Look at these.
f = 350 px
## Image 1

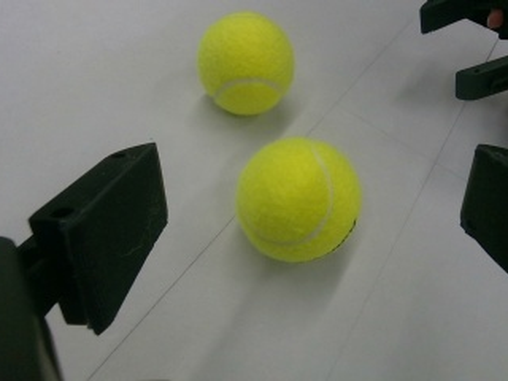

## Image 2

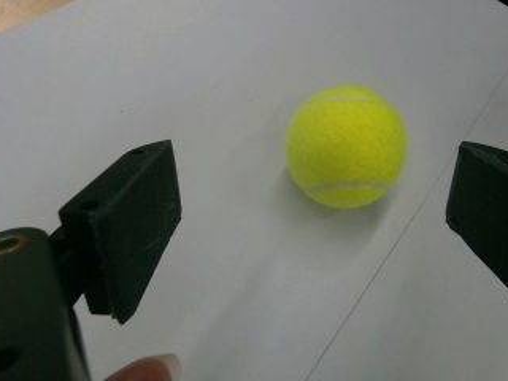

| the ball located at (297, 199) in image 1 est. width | 0.063m |
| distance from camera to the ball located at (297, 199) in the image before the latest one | 0.156m |
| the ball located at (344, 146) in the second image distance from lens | 0.164m |
